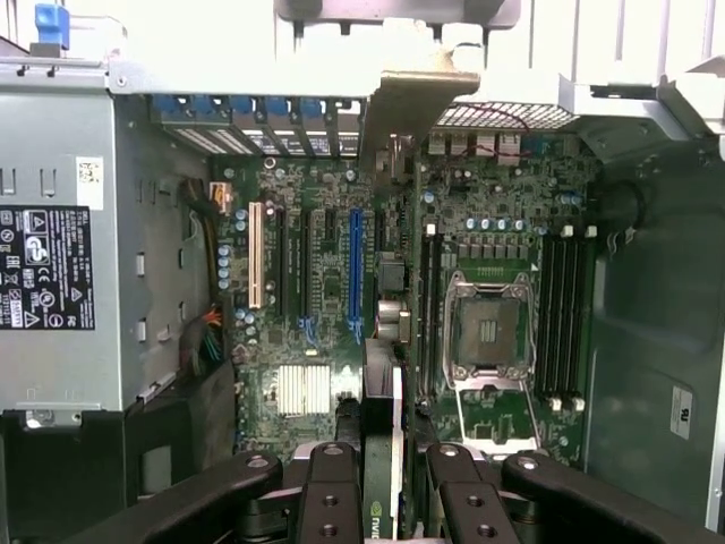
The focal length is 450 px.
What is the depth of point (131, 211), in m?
0.241
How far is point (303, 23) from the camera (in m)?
0.375
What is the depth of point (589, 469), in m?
0.385
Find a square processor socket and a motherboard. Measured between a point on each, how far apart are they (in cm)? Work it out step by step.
Square processor socket: pixel (487, 325), depth ≈ 38.2 cm
Motherboard: pixel (333, 263), depth ≈ 37.5 cm
Gap across the image ≈ 14.2 cm
Depth gap = 38.2 − 37.5 = 0.7 cm
Straight-line distance = √(gap across the image² + depth gap²) = √(14.2² + 0.7²) = 14.2 cm
